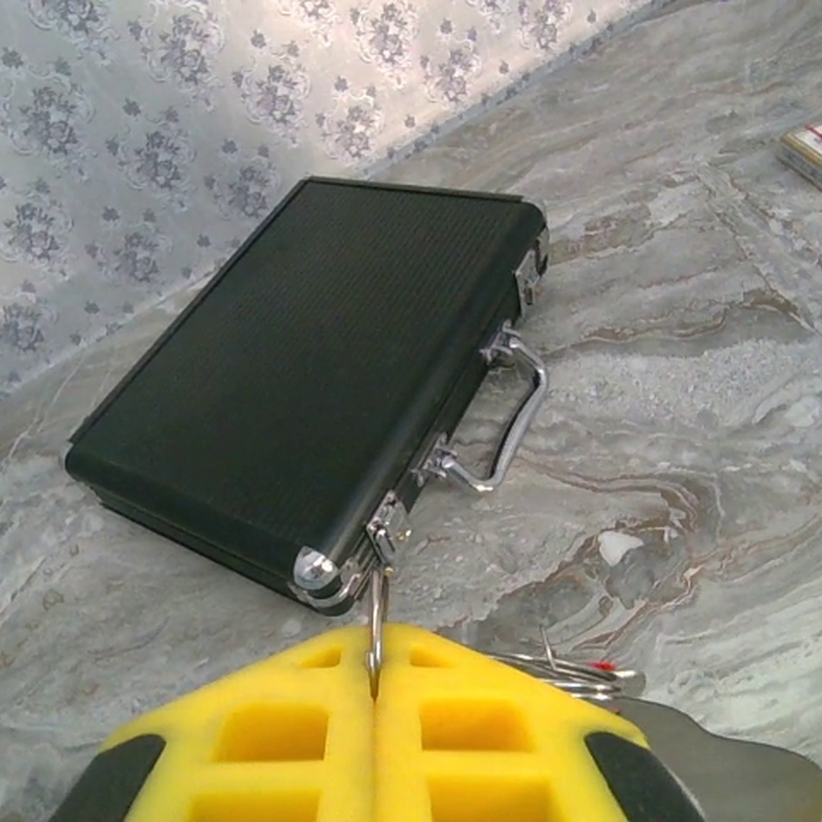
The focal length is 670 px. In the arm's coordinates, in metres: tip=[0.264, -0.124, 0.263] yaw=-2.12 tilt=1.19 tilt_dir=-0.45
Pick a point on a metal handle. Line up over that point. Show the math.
Metal handle: at (523, 418)
Going straight down, the gripper lands: below the image
Error right in the image: about 0.035 m
Error up in the image: about 0.231 m
Image right, in the arm's axes = (cos(yaw), sin(yaw)) = (cos(-2.12), sin(-2.12)) = (-0.522, -0.853)
Image up, in the arm's axes = (-sin(yaw), cos(yaw)) = (0.853, -0.522)
Move = error right * image right + error up * image up = 0.035 * (-0.522, -0.853) + 0.231 * (0.853, -0.522) = (0.179, -0.150) m
New position = tip + move = (0.264, -0.124) + (0.179, -0.150) = (0.443, -0.274) m
Distance to move = sqrt(0.179^2 + (-0.150)^2) = 0.234 m
Lined up to begin with (within 0.02 m)? 0.234 >= 0.02, so no
